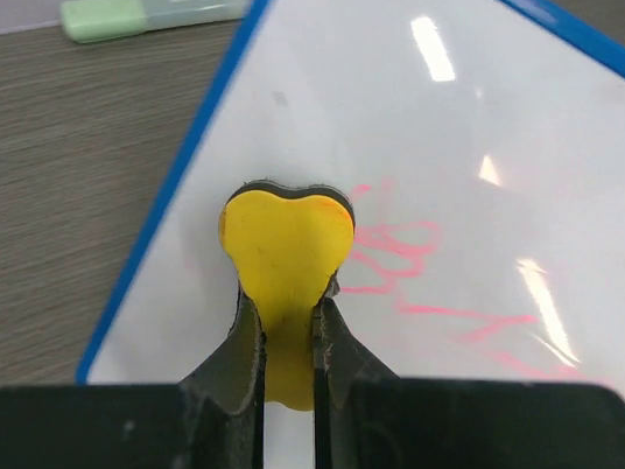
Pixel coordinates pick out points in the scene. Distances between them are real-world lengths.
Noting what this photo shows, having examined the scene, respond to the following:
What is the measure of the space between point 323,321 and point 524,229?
0.074 metres

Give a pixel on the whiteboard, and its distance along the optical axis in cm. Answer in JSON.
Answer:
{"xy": [493, 145], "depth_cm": 14.3}

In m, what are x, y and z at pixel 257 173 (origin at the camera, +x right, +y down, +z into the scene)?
(-0.018, -0.020, 0.151)

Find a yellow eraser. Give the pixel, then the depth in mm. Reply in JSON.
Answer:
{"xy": [286, 242], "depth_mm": 126}

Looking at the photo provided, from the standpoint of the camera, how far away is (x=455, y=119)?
0.142 meters

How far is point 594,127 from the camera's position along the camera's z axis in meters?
0.138

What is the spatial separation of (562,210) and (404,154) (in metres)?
0.053

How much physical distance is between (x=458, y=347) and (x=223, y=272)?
0.086 meters

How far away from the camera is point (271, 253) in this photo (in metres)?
0.127

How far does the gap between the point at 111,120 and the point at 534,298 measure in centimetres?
23.4

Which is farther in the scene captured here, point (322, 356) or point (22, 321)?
point (22, 321)

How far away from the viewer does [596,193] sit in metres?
0.143

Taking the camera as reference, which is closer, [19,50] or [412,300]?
[412,300]

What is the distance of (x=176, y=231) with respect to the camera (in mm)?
162

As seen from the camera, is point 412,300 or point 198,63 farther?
point 198,63

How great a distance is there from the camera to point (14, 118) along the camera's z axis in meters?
0.252

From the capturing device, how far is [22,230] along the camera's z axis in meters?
0.231

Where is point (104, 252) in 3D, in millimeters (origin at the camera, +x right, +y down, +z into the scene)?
(-107, 9, 234)

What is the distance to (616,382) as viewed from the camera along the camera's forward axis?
152 mm
